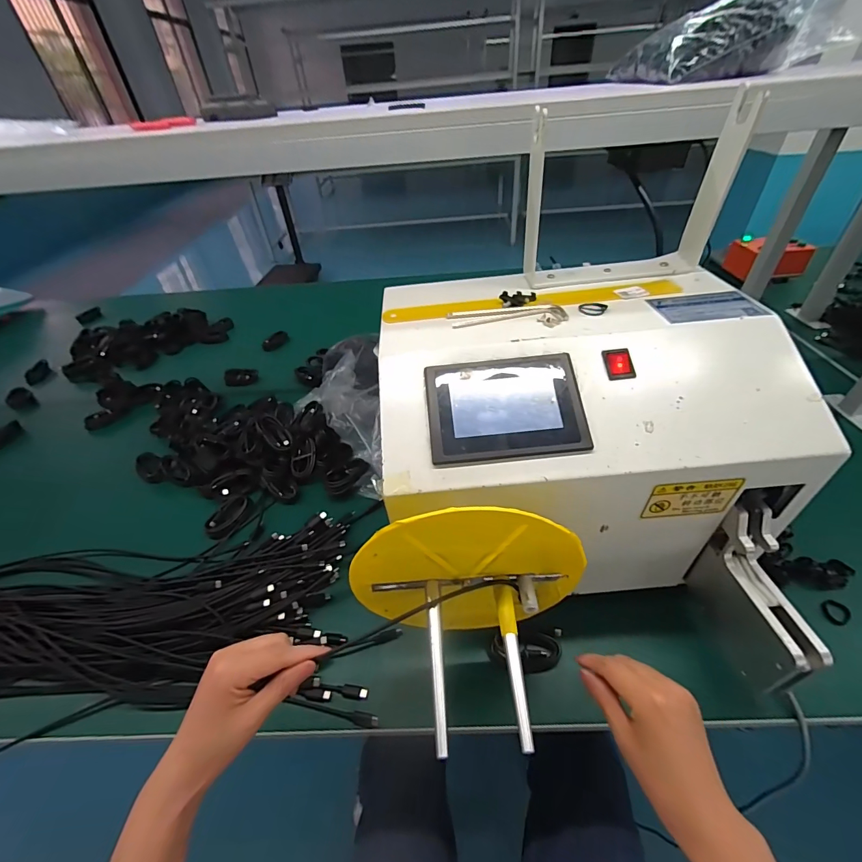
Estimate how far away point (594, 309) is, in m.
0.421
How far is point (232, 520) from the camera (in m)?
0.597
